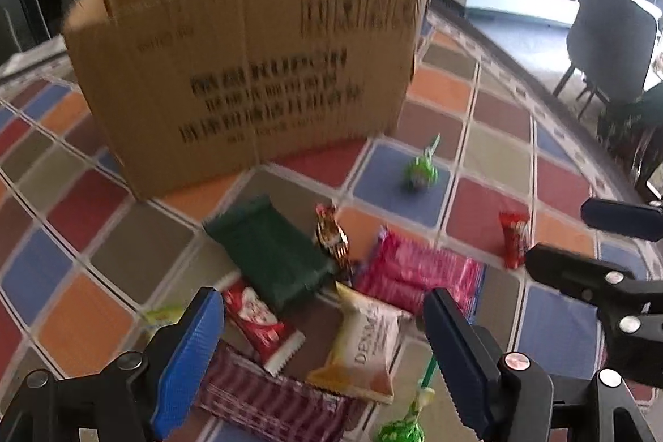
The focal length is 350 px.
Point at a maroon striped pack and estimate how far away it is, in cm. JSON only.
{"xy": [276, 407], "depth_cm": 16.3}
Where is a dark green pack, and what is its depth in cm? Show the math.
Pixel: (273, 254)
Endpoints: (242, 276), (299, 229)
Span in the image = √((299 - 242)² + (276 - 229)²) = 74 px
Real span ≈ 4.8 cm
Distance from the camera = focal length × real span / span in the image = 350 × 4.8 / 74 = 22.7 cm
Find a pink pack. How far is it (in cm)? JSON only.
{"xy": [418, 271], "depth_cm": 20.6}
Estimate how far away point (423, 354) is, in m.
0.191
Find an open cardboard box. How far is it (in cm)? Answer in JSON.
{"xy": [248, 56], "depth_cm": 18.6}
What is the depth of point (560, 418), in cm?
5.6
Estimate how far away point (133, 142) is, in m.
0.199
